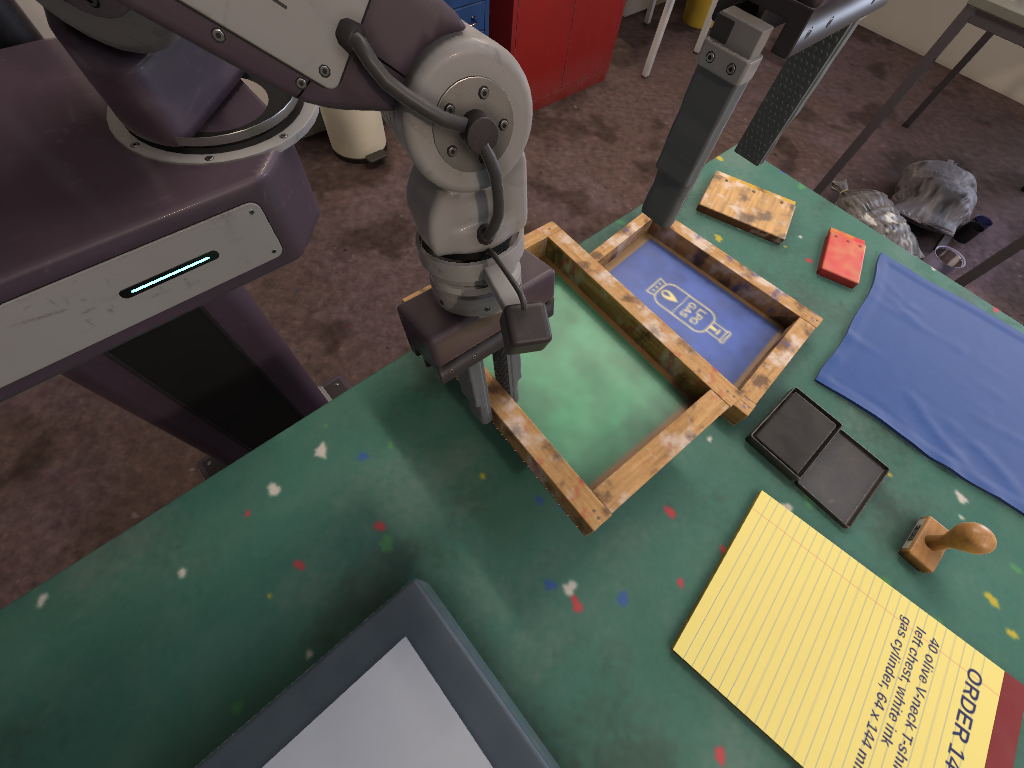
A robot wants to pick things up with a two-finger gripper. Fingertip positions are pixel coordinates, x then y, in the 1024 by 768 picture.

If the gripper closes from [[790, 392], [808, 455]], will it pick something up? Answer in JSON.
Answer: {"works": false, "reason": "too_narrow"}

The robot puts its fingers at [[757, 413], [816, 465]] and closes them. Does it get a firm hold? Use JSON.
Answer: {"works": true}

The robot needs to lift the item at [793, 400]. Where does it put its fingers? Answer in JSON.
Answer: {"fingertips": [[758, 412], [820, 459]]}

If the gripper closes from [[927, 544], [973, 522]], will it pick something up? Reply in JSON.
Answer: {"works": true}

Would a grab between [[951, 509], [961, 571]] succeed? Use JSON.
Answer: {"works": true}

